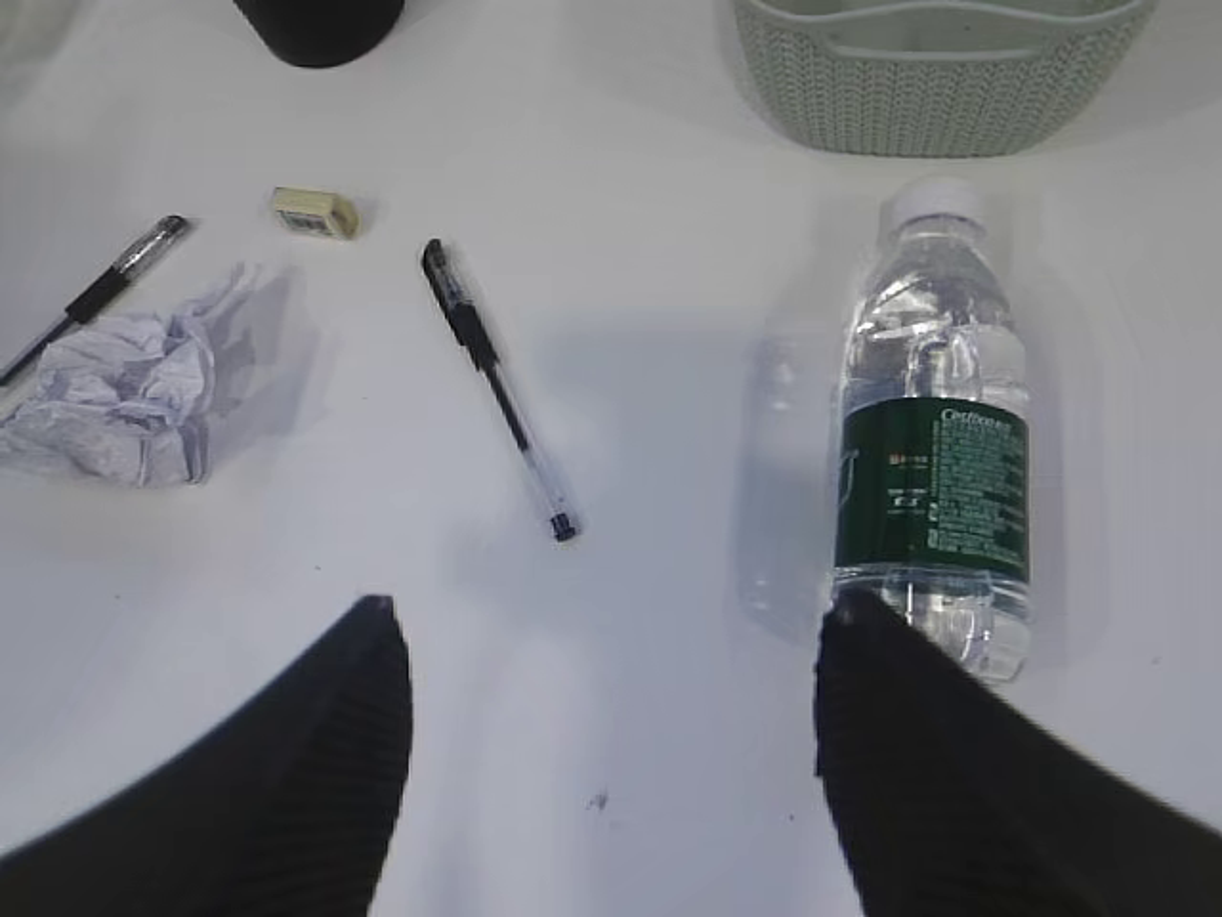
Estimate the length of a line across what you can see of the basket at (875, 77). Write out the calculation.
Actual size ≈ 12.4 cm
Opposite edges: (755, 79), (1104, 79)
Apparent size = 1104 - 755 = 349 px
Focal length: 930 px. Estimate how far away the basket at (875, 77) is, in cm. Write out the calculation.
Depth = focal length * actual size / apparent size = 930 * 12.4 / 349 = 33.0 cm
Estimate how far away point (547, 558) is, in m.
0.368
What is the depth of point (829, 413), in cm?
36.6
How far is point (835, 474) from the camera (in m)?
0.357
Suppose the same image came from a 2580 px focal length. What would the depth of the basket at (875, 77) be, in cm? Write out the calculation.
Depth = focal length * actual size / apparent size = 2580 * 12.4 / 349 = 91.7 cm
